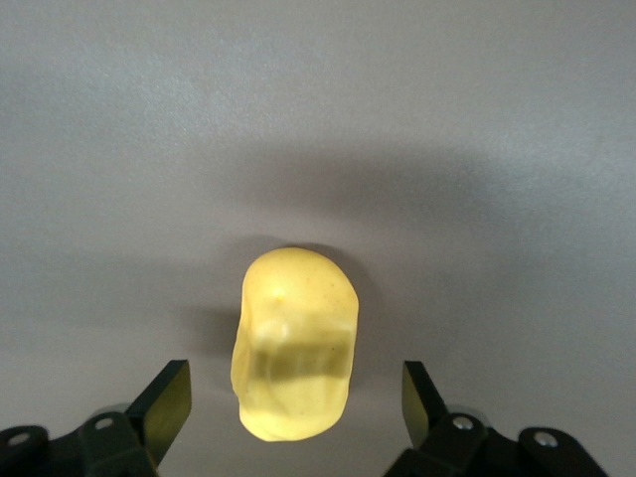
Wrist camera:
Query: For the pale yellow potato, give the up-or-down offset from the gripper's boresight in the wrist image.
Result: Up by 0.02m
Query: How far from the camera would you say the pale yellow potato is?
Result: 0.15m
